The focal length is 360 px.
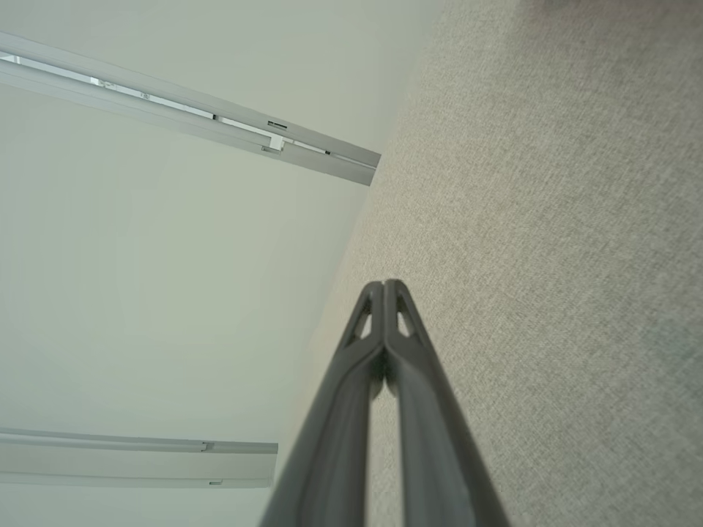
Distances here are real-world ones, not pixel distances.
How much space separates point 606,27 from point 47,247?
910 mm

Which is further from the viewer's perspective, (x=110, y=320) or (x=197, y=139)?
(x=110, y=320)

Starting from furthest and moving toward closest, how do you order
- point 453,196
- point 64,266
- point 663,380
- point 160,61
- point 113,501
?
point 113,501
point 64,266
point 160,61
point 453,196
point 663,380

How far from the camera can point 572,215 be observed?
0.153 m

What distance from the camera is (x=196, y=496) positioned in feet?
3.123

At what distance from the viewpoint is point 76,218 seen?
696 mm

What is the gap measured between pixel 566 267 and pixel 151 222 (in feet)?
2.467

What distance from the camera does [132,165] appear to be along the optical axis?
0.662 m

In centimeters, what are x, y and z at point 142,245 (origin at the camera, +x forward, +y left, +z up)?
(73.9, 42.2, 3.6)

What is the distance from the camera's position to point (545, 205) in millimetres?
168

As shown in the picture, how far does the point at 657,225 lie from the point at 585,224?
1.10 inches

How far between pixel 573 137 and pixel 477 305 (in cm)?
9.6

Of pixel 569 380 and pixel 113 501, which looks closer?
pixel 569 380

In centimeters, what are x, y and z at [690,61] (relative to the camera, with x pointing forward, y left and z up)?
(11.8, -12.4, 7.4)

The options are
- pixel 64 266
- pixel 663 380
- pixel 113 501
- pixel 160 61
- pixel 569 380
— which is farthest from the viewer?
pixel 113 501

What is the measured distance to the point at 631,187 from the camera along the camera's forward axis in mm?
132

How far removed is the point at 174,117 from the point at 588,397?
0.706 meters

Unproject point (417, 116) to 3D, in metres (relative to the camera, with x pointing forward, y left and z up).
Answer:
(0.337, -0.063, 0.140)

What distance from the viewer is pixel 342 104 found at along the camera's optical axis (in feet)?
2.143

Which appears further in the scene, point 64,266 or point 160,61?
point 64,266

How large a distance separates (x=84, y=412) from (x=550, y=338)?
1.157 meters

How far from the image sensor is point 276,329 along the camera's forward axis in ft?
2.901

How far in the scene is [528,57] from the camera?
0.200m
